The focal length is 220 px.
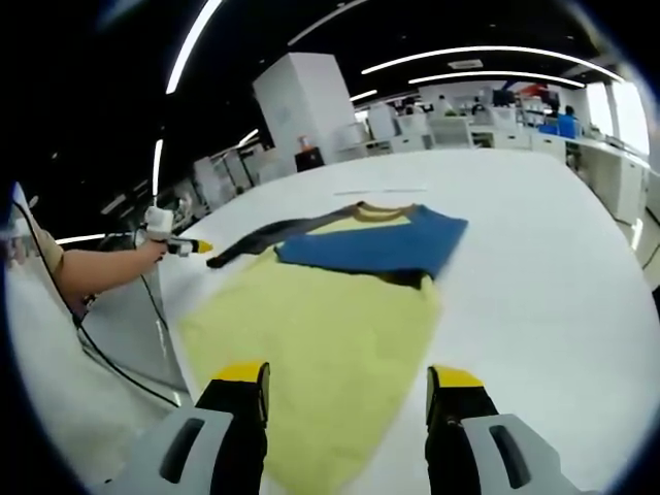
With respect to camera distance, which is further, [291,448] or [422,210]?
[422,210]

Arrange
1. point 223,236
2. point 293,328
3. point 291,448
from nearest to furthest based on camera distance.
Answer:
point 291,448 → point 293,328 → point 223,236

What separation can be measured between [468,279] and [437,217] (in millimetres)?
151

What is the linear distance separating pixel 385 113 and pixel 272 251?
2.419 metres

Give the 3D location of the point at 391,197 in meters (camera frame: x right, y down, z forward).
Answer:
(0.113, -0.150, 0.467)

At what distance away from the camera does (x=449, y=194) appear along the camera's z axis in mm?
393

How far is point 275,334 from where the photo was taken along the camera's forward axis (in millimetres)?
225

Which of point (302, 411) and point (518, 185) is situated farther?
point (518, 185)

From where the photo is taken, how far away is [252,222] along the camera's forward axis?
697 millimetres

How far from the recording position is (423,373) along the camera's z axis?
140 mm

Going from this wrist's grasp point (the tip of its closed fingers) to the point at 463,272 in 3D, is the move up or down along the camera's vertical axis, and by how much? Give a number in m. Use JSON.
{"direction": "up", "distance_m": 0.046}

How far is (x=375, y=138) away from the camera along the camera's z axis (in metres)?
2.271

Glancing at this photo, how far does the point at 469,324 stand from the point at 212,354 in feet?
0.939

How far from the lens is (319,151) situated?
8.810ft

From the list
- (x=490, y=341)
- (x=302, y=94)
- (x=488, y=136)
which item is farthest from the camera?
(x=302, y=94)

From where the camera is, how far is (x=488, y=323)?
15.2cm

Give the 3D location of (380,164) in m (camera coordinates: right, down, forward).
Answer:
(0.164, -0.424, 0.849)

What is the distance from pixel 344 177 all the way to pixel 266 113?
10.197 feet

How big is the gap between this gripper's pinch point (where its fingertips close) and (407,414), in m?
0.058

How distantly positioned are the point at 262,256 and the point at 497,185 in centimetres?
51.9

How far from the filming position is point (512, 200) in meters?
0.300

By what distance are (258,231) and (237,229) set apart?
0.801 feet

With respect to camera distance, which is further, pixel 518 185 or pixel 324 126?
pixel 324 126

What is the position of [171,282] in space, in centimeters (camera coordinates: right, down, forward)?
(-52.4, 5.4, 52.6)

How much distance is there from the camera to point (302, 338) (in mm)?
208

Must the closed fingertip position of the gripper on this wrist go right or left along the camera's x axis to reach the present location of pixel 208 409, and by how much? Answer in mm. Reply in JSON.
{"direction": "left", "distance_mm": 59}

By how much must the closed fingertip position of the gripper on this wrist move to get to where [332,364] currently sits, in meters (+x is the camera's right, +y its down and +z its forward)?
(-0.019, 0.030, 0.046)
